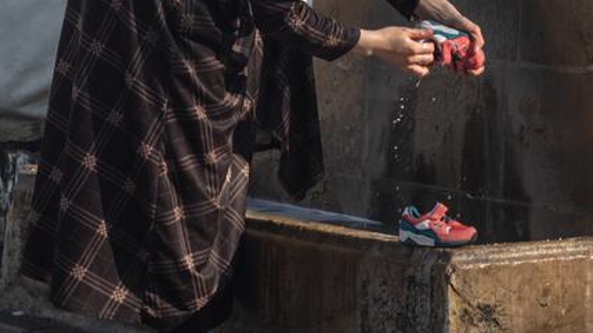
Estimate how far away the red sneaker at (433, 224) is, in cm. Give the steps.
Edge pixels: (397, 231), (477, 231)
Actual size parallel to the image plane ~ 23.0 cm
Size in the image = 477 - 397 = 80 px
Focal length ~ 1910 px
Distance from the camera = focal length * actual size / size in the image = 1910 * 23.0 / 80 = 549.1 cm
